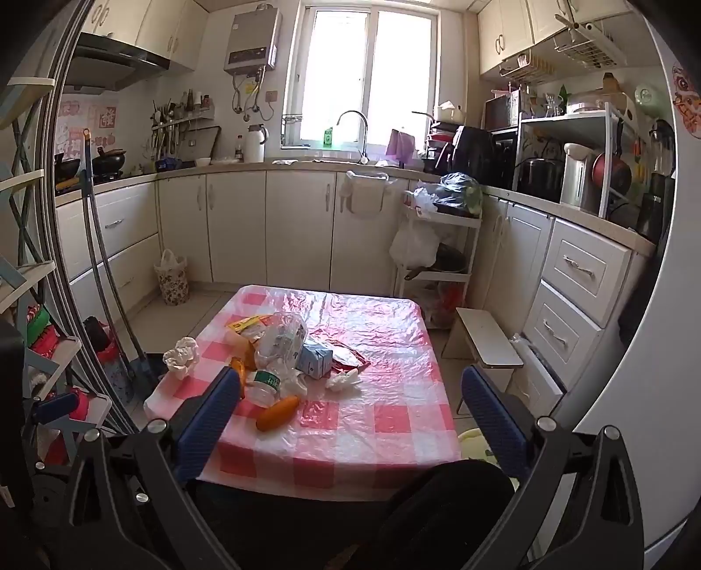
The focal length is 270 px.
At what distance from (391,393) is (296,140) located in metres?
1.84

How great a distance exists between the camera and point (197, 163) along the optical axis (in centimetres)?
133.7

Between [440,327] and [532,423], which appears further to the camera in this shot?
[440,327]

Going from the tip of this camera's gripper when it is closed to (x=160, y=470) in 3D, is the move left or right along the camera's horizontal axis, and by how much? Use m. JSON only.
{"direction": "left", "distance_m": 0.053}

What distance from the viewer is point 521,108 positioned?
38.24 inches

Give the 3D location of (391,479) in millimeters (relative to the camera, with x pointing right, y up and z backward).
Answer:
(55, -248, -293)

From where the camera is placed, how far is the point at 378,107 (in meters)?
1.57

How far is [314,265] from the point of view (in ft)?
4.79

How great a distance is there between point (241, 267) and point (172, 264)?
0.42 meters

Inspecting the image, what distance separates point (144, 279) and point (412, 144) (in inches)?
73.69

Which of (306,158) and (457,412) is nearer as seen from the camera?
(457,412)

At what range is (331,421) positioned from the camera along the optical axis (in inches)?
14.38

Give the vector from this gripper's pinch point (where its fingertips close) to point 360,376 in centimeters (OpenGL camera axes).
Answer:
(1.7, -11.0, -33.3)

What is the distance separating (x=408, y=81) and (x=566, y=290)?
5.774 feet

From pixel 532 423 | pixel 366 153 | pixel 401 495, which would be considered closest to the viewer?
pixel 532 423

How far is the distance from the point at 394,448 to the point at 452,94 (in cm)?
206.4

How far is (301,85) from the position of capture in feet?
4.93

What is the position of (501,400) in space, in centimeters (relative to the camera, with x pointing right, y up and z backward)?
(5.6, -4.0, -8.4)

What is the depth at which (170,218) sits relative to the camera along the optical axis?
4.289ft

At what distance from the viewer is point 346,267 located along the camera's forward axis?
1.45 meters

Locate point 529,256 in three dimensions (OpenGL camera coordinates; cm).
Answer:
(65.4, 13.3, -82.1)

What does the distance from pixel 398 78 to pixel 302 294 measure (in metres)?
1.79

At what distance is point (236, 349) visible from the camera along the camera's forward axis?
49.0 cm

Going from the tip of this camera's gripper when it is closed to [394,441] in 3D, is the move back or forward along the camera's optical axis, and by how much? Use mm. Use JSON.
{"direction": "forward", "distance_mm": 204}

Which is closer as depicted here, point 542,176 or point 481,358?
point 481,358

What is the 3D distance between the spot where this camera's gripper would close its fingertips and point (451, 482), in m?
0.21

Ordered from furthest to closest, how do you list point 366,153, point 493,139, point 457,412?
1. point 366,153
2. point 493,139
3. point 457,412
